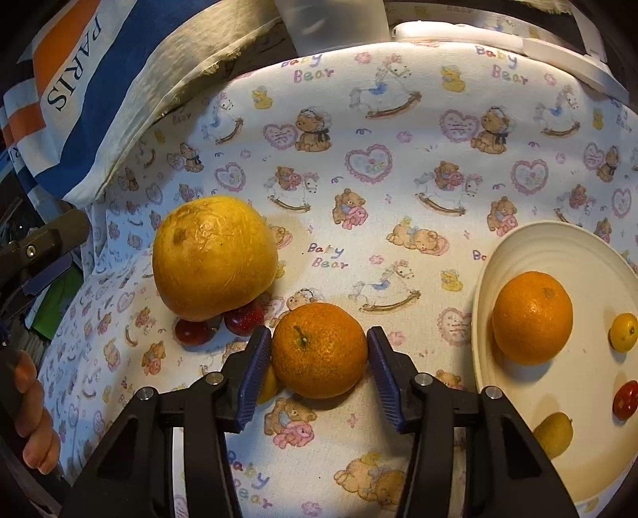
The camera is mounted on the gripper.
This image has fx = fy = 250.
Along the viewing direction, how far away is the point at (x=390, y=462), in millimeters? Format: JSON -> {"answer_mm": 88}
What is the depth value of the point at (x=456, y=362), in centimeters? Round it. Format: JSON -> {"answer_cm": 11}
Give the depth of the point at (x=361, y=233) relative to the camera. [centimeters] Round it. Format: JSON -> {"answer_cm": 19}
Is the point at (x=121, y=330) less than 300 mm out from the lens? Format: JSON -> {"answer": true}
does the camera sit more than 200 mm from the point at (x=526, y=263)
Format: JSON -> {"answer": false}
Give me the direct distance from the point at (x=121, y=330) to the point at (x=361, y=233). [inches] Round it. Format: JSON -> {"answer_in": 10}
